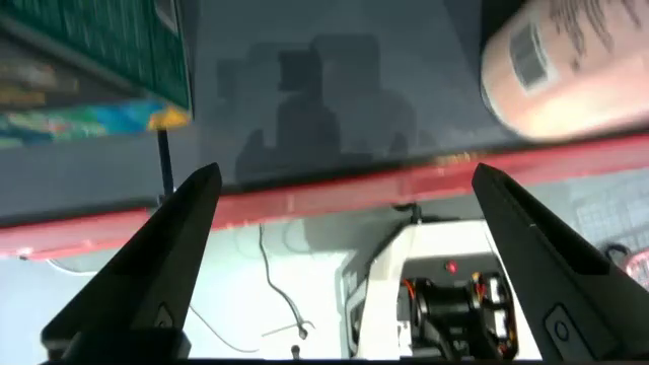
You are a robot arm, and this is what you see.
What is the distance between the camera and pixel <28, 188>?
About 221mm.

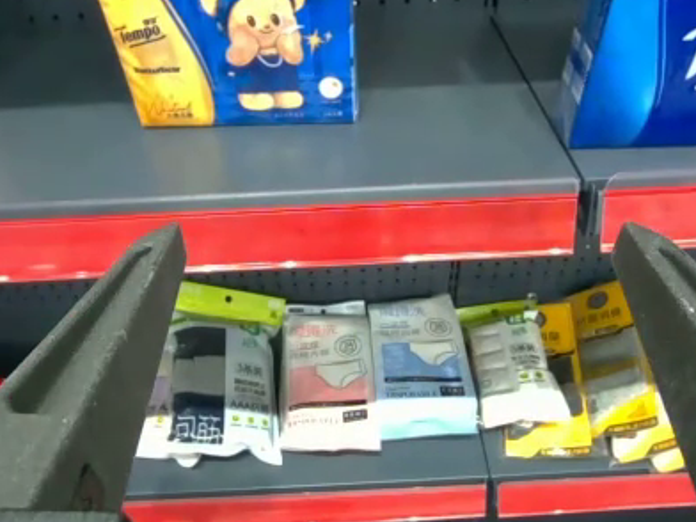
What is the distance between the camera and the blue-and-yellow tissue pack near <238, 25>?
About 380mm.

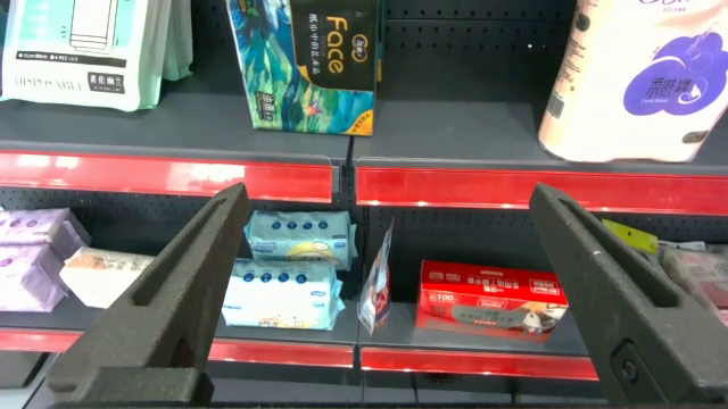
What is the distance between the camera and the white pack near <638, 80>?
About 330mm.

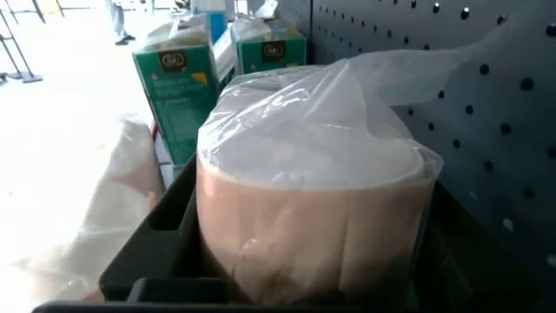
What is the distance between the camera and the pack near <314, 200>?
About 69mm.

